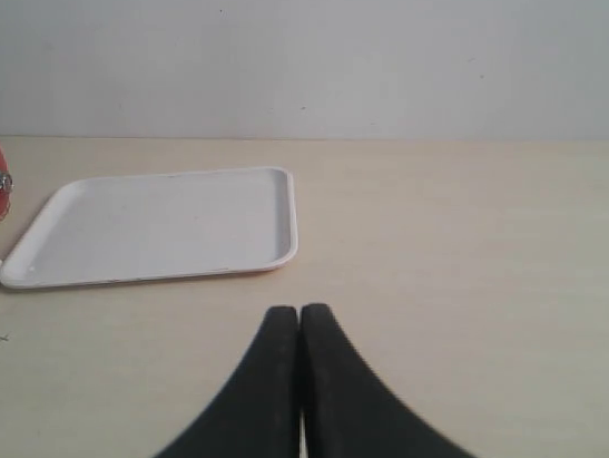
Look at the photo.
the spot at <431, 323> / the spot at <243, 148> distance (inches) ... 15
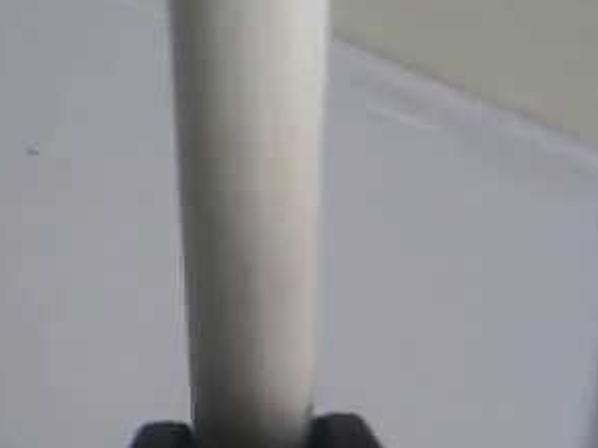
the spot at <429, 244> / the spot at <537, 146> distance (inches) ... 2
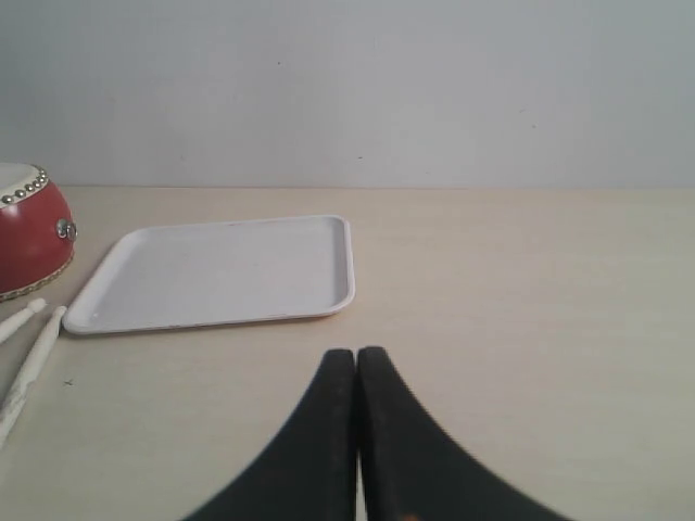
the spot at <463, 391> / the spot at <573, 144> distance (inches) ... 15
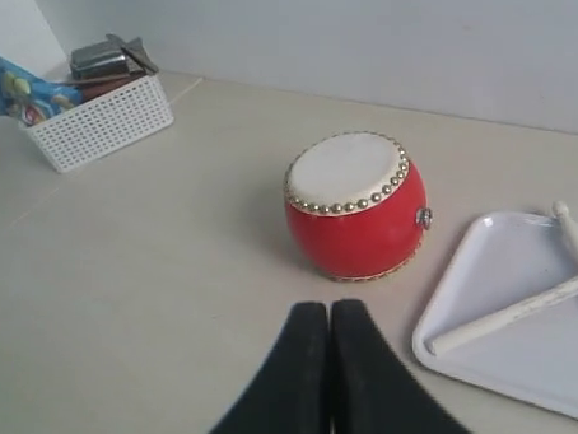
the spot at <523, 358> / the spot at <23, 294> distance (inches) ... 23
